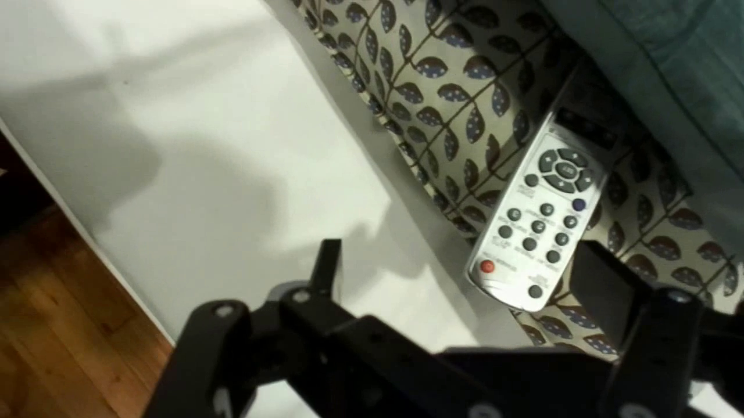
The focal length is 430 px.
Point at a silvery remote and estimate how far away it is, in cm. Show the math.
Location: (525, 245)
Edge pixels: (518, 167), (595, 206)
Size in the image = sqrt((595 - 518)^2 + (206 - 167)^2) = 86 px
Real size ≈ 4.6 cm
Depth = focal length * real size / size in the image = 430 * 4.6 / 86 = 23.0 cm
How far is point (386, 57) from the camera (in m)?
0.283
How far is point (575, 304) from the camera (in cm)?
24.4
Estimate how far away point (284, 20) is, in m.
0.373
